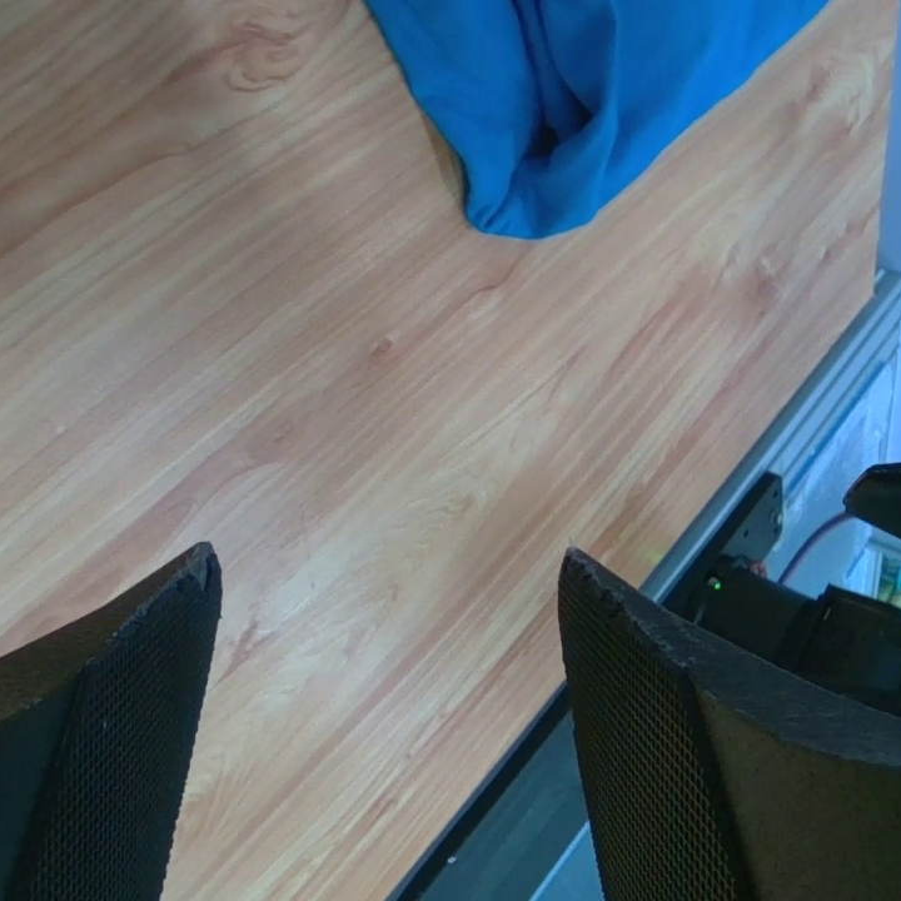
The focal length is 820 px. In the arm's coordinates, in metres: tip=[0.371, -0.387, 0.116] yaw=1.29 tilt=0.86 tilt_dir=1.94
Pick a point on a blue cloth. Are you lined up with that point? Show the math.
Blue cloth: pixel (563, 85)
Going straight down, the gripper lands at: (128, 416)
Error right in the picture ~ 0.139 m
Error up in the picture ~ 0.085 m
Picture right, in the arm's axes = (cos(yaw), sin(yaw)) = (cos(1.29), sin(1.29)) = (0.277, 0.961)
Picture up, in the arm's axes = (-sin(yaw), cos(yaw)) = (-0.961, 0.277)
Move = error right * picture right + error up * picture up = 0.139 * (0.277, 0.961) + 0.085 * (-0.961, 0.277) = (-0.043, 0.157) m
Goal = tip + move = (0.371, -0.387) + (-0.043, 0.157) = (0.328, -0.230) m
Distance to move = sqrt((-0.043)**2 + 0.157**2) = 0.163 m
Lined up (within 0.02 m)? 0.163 >= 0.02, so no
